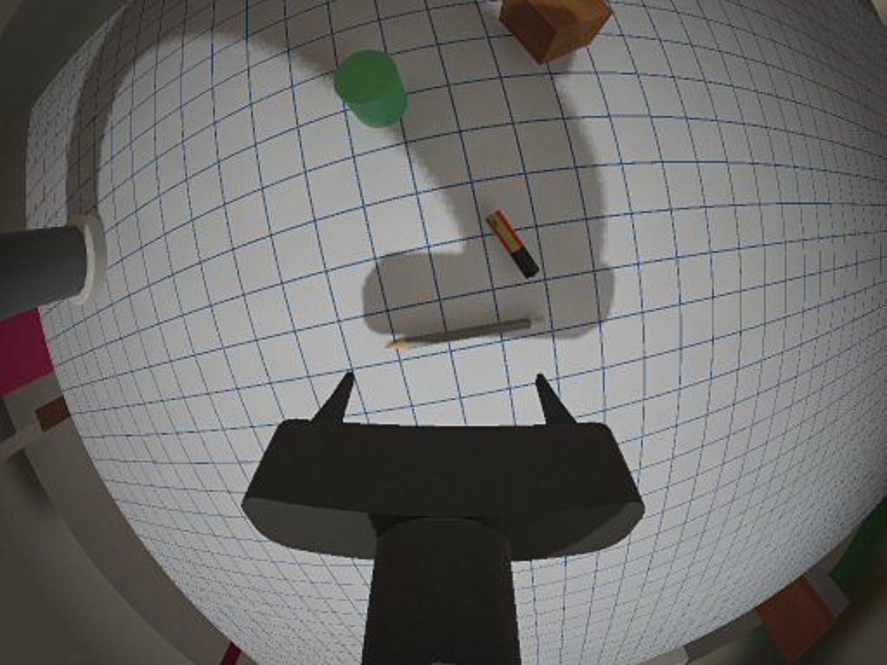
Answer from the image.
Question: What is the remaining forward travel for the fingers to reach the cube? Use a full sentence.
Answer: In the gripper's forward direction, the gap from the tips to the cube measures 50 millimetres.

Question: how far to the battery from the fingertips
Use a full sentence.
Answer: Right now, the battery is 87 millimetres from the gripper tips.

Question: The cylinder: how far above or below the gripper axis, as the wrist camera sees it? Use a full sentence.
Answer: Looking through the wrist camera, the vertical separation between the gripper's forward line and the cylinder is 147 millimetres up.

